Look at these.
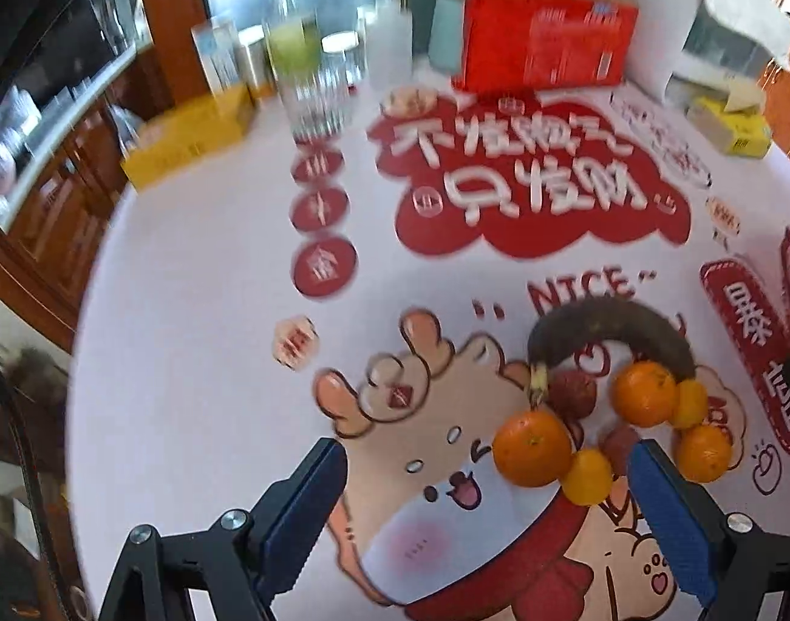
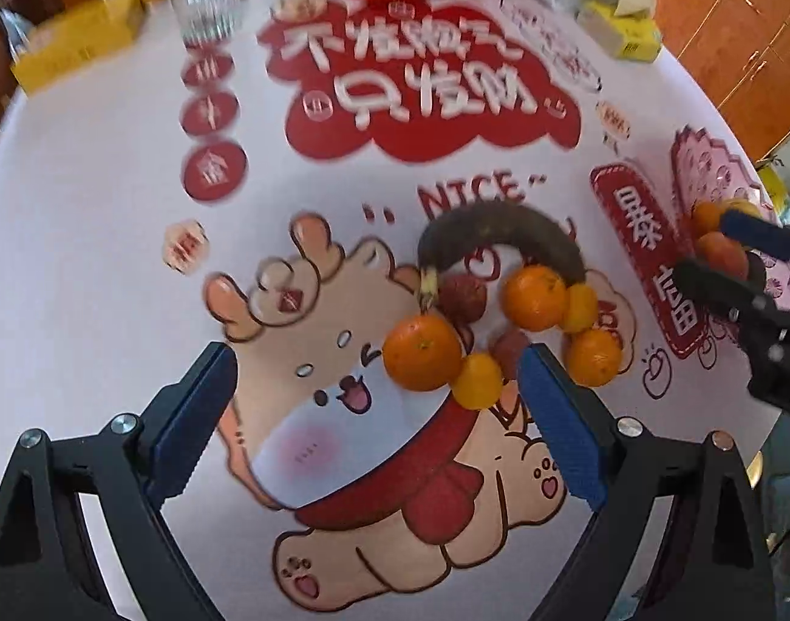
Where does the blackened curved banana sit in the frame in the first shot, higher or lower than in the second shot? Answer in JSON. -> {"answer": "lower"}
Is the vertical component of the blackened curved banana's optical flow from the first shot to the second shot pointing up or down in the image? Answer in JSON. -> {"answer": "up"}
